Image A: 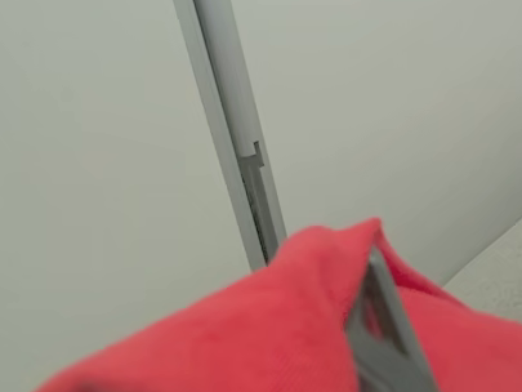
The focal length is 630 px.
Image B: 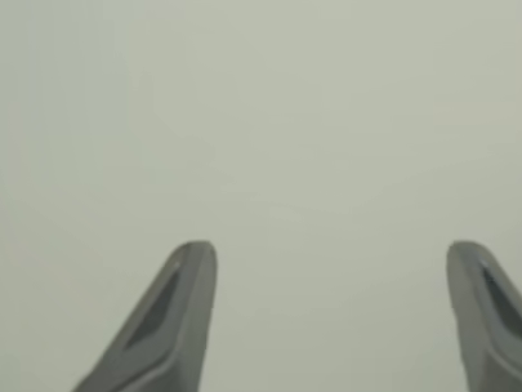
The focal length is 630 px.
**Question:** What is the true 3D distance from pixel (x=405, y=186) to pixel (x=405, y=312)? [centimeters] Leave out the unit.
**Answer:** 17.0

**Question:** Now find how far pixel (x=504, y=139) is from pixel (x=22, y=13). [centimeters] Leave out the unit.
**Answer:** 53.1

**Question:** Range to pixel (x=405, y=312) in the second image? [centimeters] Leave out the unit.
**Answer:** 77.8

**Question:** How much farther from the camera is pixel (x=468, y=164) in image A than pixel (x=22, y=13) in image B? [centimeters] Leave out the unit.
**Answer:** 46.3

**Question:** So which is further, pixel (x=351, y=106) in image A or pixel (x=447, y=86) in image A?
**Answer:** pixel (x=447, y=86) in image A

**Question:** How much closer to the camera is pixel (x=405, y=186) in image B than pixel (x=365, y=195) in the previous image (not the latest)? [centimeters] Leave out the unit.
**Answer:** 22.8

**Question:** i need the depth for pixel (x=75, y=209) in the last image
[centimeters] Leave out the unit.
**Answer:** 72.9

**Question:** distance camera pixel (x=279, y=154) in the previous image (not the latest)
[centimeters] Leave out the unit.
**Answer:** 83.4

